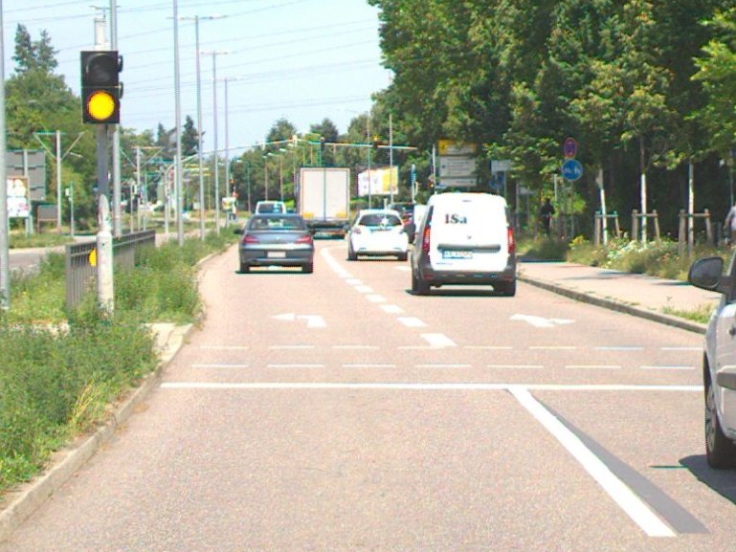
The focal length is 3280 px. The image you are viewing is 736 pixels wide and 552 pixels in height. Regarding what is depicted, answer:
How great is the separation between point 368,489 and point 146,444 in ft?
11.6

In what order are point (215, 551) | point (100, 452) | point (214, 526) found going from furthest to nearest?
point (100, 452) → point (214, 526) → point (215, 551)

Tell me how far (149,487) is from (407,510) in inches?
73.1

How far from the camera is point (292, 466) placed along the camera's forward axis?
1917 cm

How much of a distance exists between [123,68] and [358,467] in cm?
1411

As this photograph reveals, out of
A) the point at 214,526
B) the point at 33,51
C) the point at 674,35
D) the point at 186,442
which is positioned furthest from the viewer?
the point at 674,35

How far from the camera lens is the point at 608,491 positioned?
57.8 feet

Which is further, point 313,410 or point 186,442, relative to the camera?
point 313,410

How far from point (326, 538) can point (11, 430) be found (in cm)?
169

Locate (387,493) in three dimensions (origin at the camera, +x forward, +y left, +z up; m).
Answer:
(17.34, -0.10, -1.14)

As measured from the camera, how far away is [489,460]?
19.6m

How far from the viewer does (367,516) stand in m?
16.2

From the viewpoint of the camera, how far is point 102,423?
20402mm

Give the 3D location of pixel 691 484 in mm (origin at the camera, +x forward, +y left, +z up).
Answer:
(18114, -1792, -1150)

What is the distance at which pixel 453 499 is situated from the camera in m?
17.2

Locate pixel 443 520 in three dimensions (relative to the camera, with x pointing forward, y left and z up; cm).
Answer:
(1592, -37, -118)

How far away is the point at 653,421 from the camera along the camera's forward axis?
23548 mm

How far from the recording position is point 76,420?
19.5m

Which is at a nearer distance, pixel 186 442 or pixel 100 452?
pixel 100 452

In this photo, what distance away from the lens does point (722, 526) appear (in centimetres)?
1569

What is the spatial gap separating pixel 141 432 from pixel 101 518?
18.4ft

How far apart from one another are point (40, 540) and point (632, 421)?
916 cm

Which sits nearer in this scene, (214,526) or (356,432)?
(214,526)
